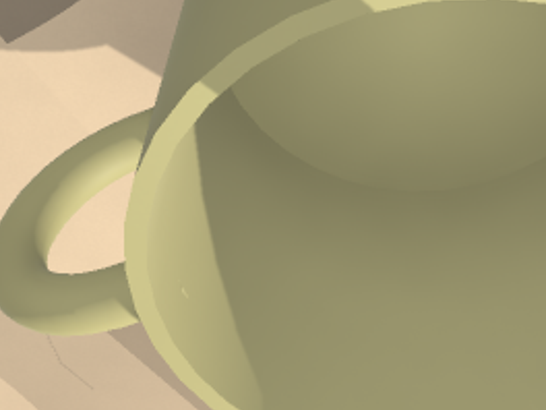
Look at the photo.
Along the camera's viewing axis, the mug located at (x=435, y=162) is 213 mm out.
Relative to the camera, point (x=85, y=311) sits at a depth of 156 mm.
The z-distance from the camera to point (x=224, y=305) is 166 mm.
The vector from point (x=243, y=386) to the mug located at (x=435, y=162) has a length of 76 mm.
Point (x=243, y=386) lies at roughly 159 mm from the camera.
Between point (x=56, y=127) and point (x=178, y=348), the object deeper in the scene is point (x=56, y=127).
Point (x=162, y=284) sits 147 mm from the camera.
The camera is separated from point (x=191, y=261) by 161 mm.
